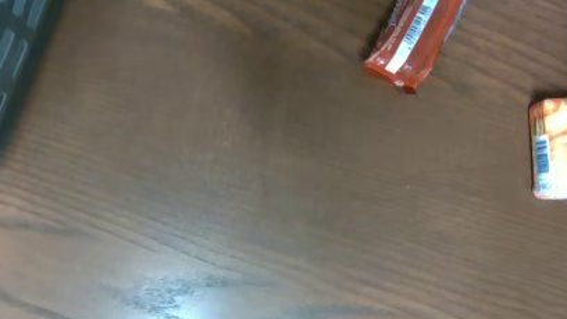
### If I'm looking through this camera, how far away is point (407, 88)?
It's about 35.0 cm away.

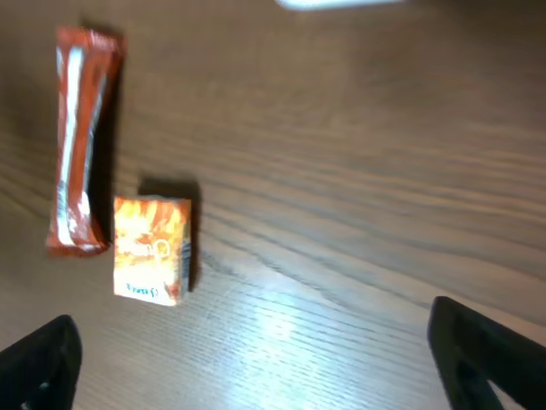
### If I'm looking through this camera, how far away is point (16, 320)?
It's about 32.7 cm away.

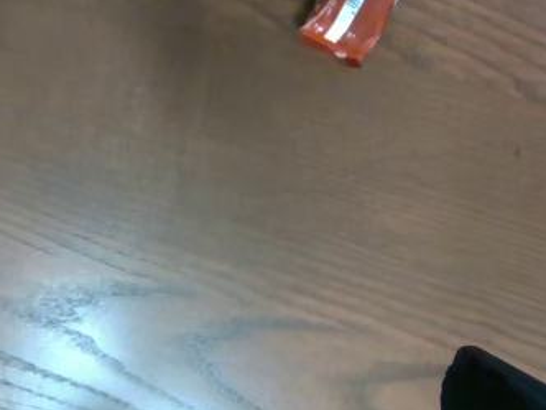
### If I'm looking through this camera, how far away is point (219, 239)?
It's about 35.3 cm away.

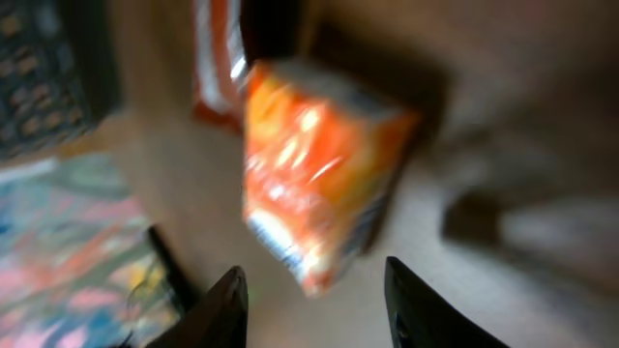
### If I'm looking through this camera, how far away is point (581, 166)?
It's about 6.4 cm away.

